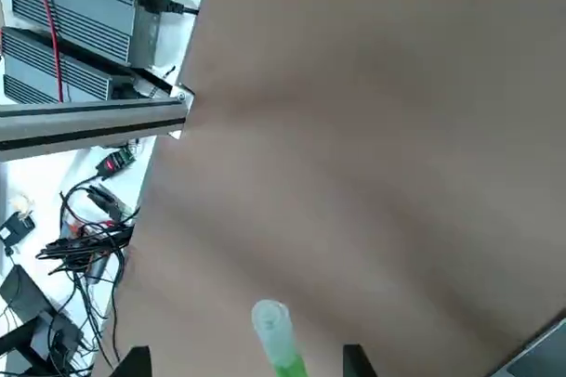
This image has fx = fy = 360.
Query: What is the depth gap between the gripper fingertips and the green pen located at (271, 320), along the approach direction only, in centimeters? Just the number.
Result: 4.6
